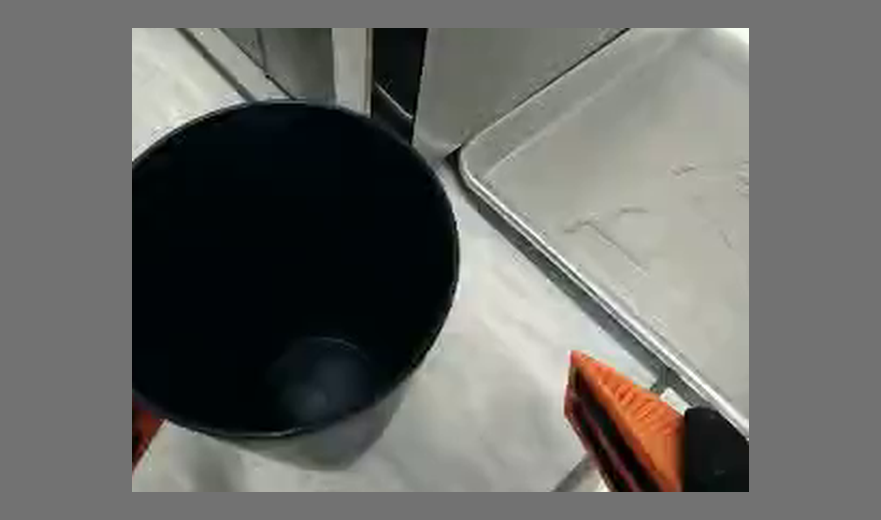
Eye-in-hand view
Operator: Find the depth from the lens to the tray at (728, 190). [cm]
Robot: 36.1 centimetres
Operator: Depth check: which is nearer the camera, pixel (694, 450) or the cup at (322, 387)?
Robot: Pixel (694, 450)
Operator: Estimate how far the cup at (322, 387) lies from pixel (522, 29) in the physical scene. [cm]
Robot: 20.5 centimetres
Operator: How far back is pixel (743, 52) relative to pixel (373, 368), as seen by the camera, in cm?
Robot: 17.2 centimetres
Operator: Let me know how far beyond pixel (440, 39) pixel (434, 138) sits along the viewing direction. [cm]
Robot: 6.4 centimetres
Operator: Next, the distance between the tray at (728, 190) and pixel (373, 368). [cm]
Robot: 26.0 centimetres
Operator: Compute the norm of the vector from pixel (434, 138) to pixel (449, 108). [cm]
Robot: 1.9 centimetres
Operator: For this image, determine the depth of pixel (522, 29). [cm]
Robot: 26.0 centimetres
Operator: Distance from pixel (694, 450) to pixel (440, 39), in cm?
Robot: 16.9 centimetres
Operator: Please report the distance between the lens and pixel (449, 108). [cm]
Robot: 26.4 centimetres
